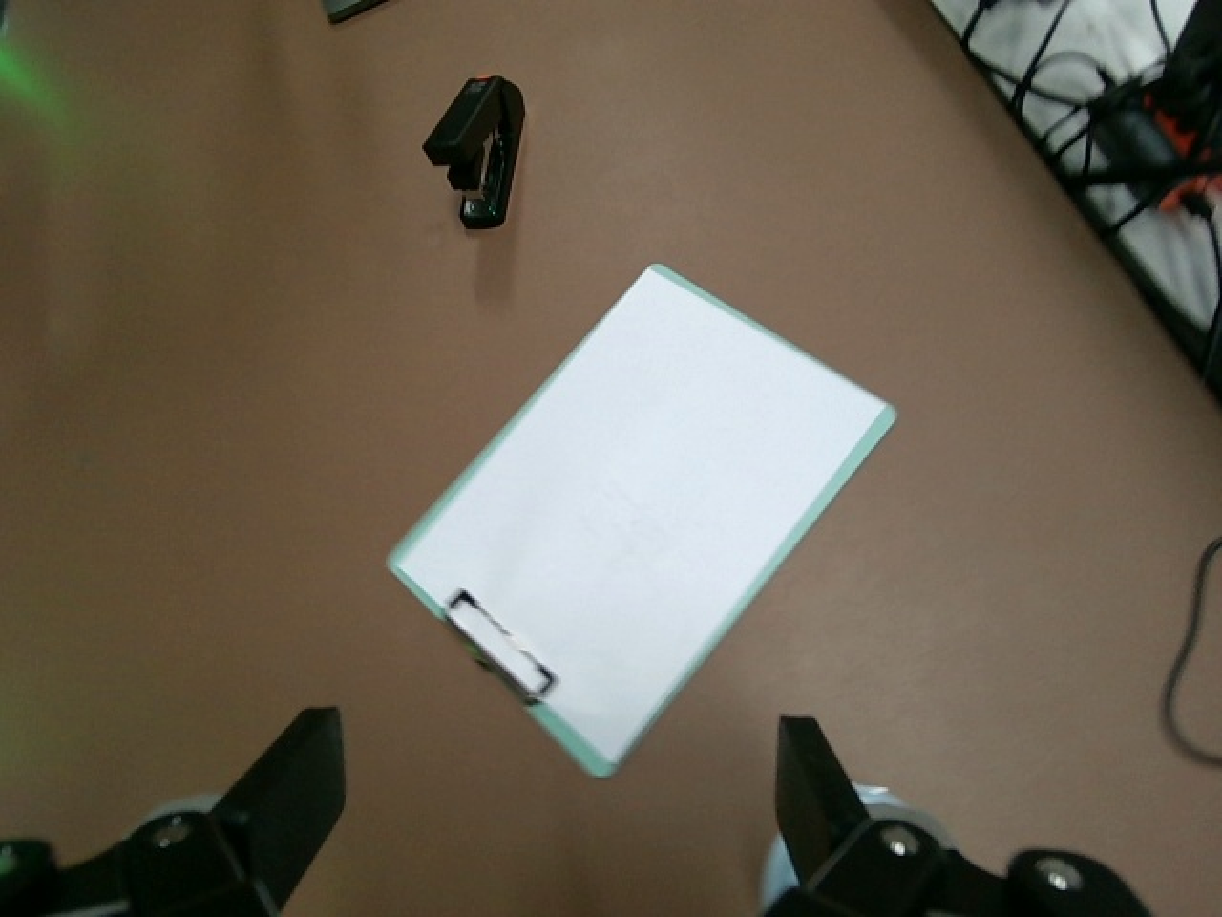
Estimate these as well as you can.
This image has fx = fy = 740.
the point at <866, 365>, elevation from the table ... 0.0 cm
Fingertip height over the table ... 31.8 cm
